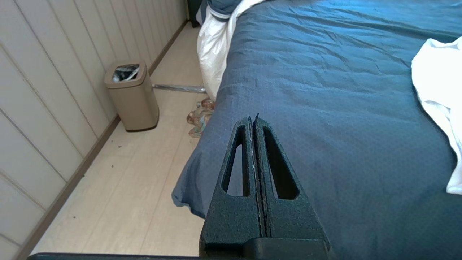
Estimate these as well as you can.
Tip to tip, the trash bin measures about 327 millimetres.
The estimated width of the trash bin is 175 millimetres.
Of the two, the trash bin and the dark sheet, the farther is the trash bin.
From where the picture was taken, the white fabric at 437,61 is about 474 millimetres away.
